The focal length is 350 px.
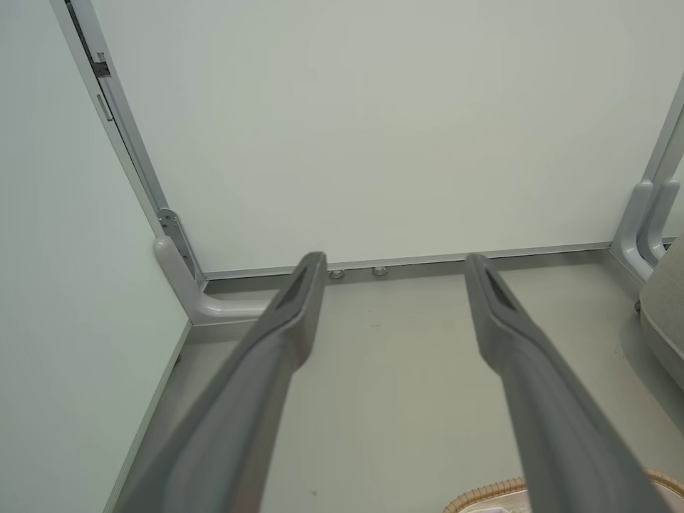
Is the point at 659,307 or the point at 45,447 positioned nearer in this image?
the point at 45,447

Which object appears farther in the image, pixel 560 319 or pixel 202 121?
pixel 560 319

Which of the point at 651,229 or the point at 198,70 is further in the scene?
the point at 651,229

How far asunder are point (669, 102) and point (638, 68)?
109mm

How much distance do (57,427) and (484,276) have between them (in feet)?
1.522

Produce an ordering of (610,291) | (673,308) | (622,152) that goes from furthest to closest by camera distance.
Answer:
(610,291)
(622,152)
(673,308)

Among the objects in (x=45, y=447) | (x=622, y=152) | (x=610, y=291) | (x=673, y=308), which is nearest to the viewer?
(x=45, y=447)

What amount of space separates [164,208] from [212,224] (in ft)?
0.278

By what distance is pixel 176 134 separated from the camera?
1.938ft

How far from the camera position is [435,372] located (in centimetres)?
61.4

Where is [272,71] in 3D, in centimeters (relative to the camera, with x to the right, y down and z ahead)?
(-10.4, -28.0, 53.2)

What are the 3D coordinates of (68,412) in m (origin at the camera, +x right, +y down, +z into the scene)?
(-0.286, 0.164, 0.392)

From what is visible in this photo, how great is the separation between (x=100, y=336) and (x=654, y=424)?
2.623 feet

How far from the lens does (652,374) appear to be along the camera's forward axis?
1.803 feet

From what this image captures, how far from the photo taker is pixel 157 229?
574mm

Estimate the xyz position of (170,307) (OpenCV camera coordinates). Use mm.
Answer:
(-274, 82, 601)

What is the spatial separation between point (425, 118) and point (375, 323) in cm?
40.6

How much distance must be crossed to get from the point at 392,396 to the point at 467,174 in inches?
16.71

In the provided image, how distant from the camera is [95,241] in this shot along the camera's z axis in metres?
0.445

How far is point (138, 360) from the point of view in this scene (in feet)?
1.682

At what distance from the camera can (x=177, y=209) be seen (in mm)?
676

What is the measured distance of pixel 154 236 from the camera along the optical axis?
56.3 cm

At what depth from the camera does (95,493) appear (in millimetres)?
416
